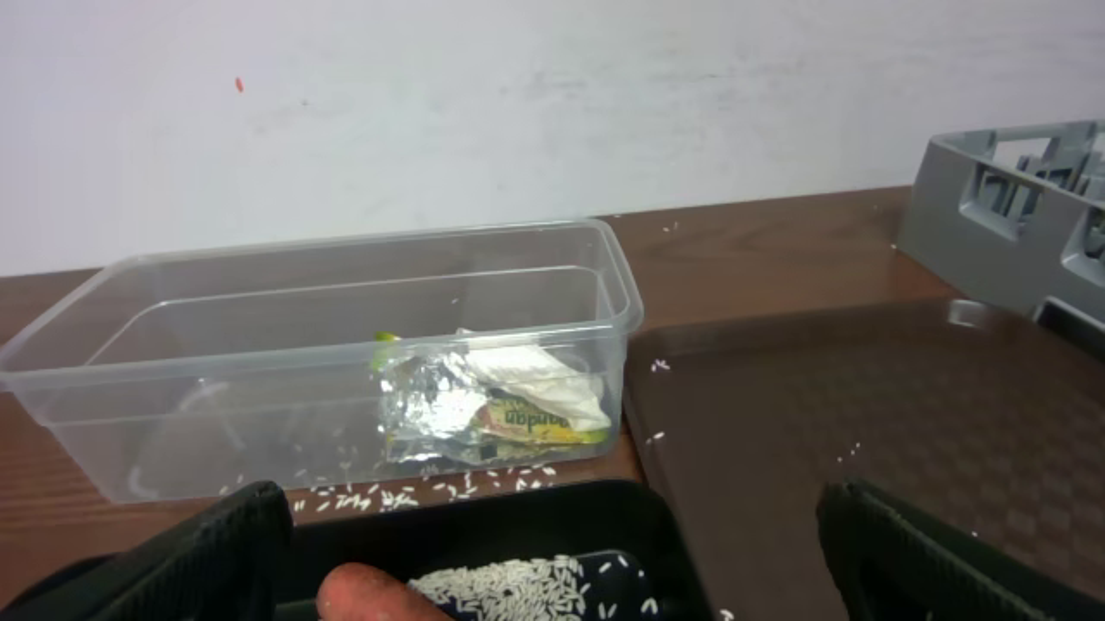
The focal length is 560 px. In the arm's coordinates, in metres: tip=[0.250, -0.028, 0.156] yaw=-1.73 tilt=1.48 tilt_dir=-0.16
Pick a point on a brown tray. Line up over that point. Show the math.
Brown tray: pixel (926, 397)
Going straight down, the gripper lands: below the picture
Gap right in the picture ~ 0.226 m
Gap up in the picture ~ 0.205 m
Picture right, in the arm's axes = (cos(yaw), sin(yaw)) = (cos(-1.73), sin(-1.73)) = (-0.159, -0.987)
Picture up, in the arm's axes = (-sin(yaw), cos(yaw)) = (0.987, -0.159)
Move = gap right * picture right + gap up * picture up = 0.226 * (-0.159, -0.987) + 0.205 * (0.987, -0.159) = (0.166, -0.256) m
Goal = tip + move = (0.250, -0.028) + (0.166, -0.256) = (0.416, -0.284) m
Distance to move = sqrt(0.166**2 + (-0.256)**2) = 0.305 m
Lined up before moving (within 0.02 m)? 0.305 >= 0.02, so no
